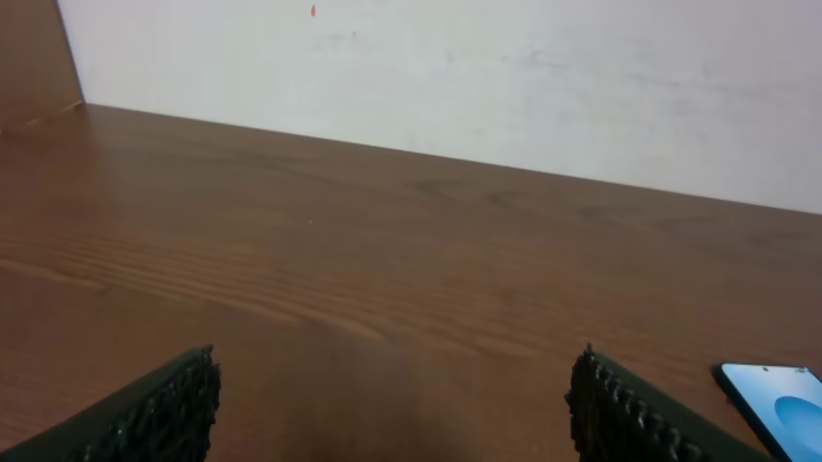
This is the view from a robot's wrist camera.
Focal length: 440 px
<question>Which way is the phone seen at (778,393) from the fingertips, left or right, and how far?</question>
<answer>265 millimetres right, roughly.</answer>
